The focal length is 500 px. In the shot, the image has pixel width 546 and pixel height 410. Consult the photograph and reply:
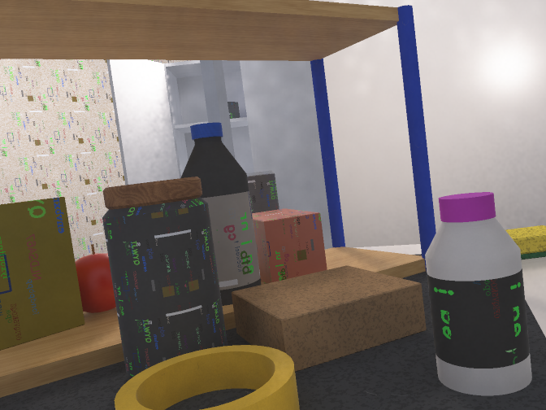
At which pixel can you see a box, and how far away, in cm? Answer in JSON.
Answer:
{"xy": [288, 244], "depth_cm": 51.1}

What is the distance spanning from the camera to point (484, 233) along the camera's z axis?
262 millimetres

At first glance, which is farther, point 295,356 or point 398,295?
point 398,295

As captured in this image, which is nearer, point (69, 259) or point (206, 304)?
point (206, 304)

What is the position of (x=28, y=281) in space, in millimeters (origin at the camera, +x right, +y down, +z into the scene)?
(-209, 65, 443)

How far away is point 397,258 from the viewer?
1.894ft

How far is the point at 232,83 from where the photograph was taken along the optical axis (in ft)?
8.056

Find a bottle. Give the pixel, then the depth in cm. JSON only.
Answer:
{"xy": [225, 209], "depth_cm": 46.8}

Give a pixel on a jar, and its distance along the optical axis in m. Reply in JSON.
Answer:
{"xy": [162, 271], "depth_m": 0.333}

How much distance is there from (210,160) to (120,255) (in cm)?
15.9

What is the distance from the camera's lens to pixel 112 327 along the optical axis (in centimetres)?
45.1

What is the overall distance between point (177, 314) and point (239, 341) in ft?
0.294

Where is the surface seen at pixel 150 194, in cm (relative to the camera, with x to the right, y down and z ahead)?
(-7.9, -0.7, 33.2)

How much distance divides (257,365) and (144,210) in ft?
0.401

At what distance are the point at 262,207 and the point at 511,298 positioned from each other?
481 millimetres

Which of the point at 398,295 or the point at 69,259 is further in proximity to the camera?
the point at 69,259

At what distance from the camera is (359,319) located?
1.141ft

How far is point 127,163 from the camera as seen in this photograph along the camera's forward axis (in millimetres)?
1941

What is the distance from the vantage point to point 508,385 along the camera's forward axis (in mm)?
260

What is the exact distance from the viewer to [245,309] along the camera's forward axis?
1.294 feet
